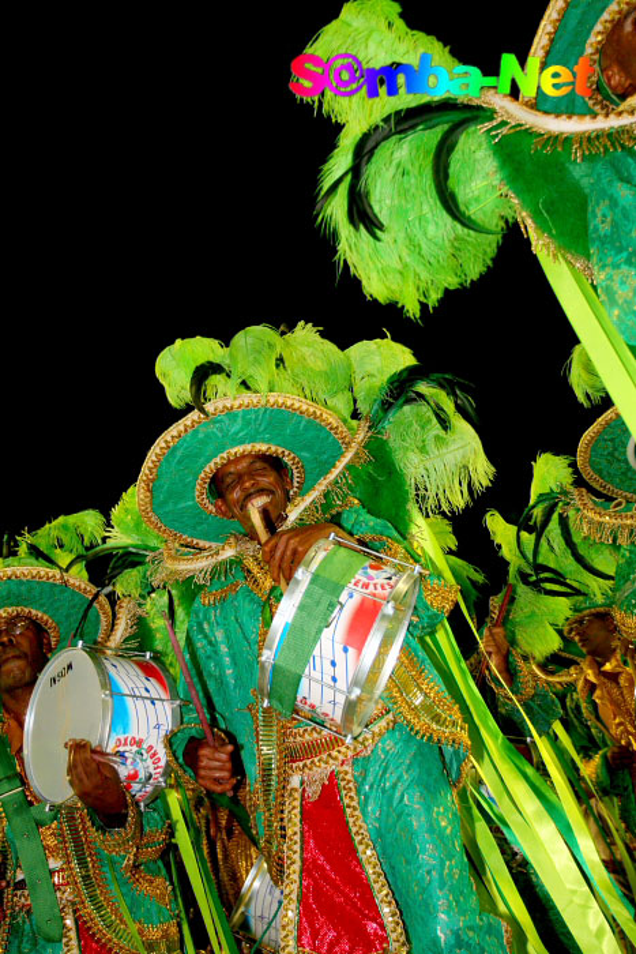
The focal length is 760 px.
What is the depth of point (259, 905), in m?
2.832
